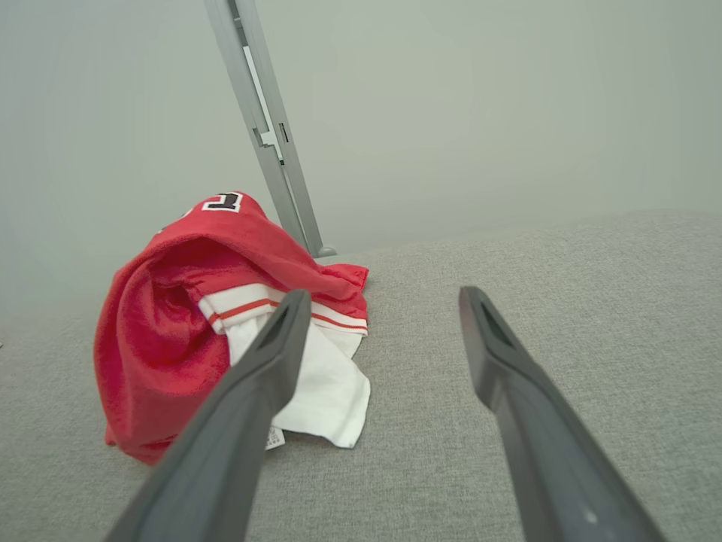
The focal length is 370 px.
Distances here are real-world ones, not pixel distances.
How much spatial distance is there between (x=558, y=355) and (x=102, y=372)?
26.7 centimetres

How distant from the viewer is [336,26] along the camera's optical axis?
60.4 centimetres

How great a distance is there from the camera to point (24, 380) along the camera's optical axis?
35.3 centimetres

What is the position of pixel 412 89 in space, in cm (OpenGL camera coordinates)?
(9.1, 31.6, -64.3)

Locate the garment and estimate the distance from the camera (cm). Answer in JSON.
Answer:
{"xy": [168, 331], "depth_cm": 18.2}

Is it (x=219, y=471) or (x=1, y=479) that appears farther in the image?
(x=1, y=479)

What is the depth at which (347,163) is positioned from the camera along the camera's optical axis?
2.338 ft

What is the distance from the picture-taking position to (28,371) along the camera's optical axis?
0.366 metres

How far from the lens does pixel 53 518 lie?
22.1 cm

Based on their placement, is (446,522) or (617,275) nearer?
(446,522)

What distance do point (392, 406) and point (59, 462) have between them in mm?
235

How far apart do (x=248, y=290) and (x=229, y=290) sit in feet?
0.035

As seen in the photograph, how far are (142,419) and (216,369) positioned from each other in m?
0.041

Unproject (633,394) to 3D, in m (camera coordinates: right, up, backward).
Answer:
(0.160, -0.072, -0.210)

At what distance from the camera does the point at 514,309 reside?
0.293m

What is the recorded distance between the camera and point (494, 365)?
3.20 inches

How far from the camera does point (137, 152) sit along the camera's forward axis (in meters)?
0.724

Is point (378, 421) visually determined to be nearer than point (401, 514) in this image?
No
